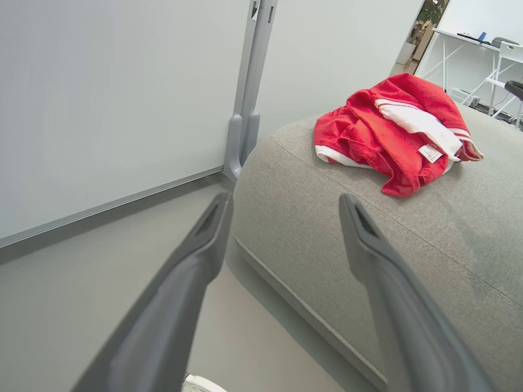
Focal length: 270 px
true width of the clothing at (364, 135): 0.186 meters.
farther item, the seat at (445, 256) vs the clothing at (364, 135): The clothing.
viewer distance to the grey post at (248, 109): 0.735 meters.
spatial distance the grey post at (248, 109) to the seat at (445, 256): 0.586 meters.
